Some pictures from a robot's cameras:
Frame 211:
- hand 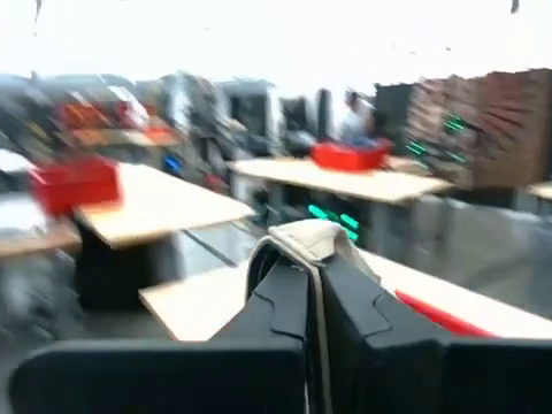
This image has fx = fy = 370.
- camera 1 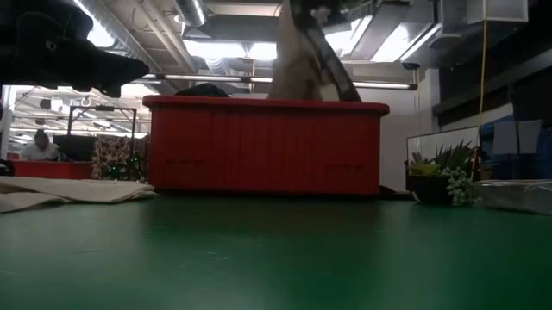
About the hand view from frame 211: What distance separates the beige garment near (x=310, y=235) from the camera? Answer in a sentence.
Seen from the camera, the beige garment near (x=310, y=235) lies at a depth of 0.100 metres.
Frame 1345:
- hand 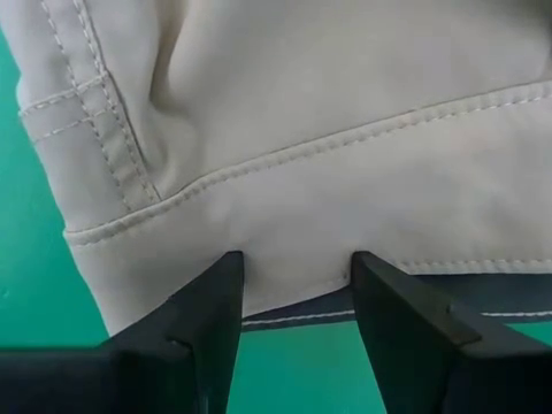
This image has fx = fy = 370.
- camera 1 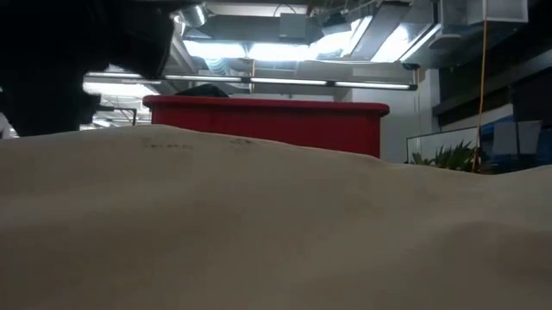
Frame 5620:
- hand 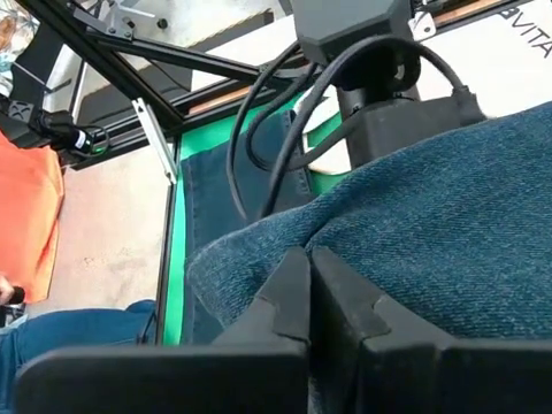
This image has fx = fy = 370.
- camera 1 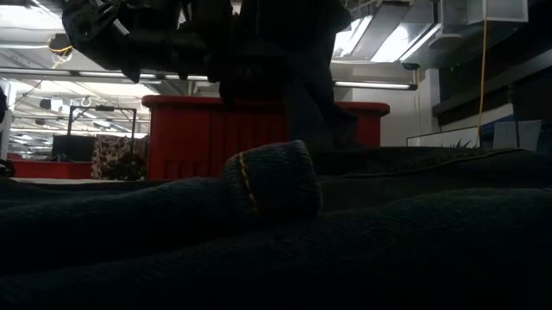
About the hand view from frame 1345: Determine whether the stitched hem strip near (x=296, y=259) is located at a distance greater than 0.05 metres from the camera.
Yep
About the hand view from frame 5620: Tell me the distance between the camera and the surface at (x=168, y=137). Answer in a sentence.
From where the picture was taken, the surface at (x=168, y=137) is about 0.691 metres away.
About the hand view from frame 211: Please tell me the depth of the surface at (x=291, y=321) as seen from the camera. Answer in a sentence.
Measured from the camera, the surface at (x=291, y=321) is 0.063 metres away.
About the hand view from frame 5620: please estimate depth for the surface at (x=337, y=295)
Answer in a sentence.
The image puts the surface at (x=337, y=295) at a depth of 0.074 metres.
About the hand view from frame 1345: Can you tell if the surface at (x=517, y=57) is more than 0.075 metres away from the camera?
Yep
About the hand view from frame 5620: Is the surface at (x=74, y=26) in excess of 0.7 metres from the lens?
Nope
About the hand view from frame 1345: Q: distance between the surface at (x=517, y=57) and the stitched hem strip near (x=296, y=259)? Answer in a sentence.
A straight line from the surface at (x=517, y=57) to the stitched hem strip near (x=296, y=259) would be 0.081 metres long.
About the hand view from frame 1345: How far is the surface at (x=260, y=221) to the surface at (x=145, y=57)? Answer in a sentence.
As the crow flies, the surface at (x=260, y=221) to the surface at (x=145, y=57) is 0.053 metres.
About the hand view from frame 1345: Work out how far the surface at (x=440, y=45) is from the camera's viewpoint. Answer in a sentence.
From the lens, the surface at (x=440, y=45) is about 0.099 metres away.
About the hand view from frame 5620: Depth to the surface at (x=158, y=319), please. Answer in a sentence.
The range from the camera to the surface at (x=158, y=319) is 0.533 metres.
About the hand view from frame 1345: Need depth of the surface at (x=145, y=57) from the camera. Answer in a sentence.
Along the camera's viewing axis, the surface at (x=145, y=57) is 0.096 metres out.
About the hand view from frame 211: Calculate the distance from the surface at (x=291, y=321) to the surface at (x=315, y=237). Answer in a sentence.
The straight-line distance between the surface at (x=291, y=321) and the surface at (x=315, y=237) is 0.039 metres.
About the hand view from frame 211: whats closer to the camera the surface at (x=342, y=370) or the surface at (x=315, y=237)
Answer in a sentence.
The nearer to the camera, of the surface at (x=342, y=370) and the surface at (x=315, y=237), is the surface at (x=342, y=370).
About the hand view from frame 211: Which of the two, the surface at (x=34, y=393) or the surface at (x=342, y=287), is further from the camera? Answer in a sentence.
As for the surface at (x=34, y=393) and the surface at (x=342, y=287), the farther away is the surface at (x=342, y=287).
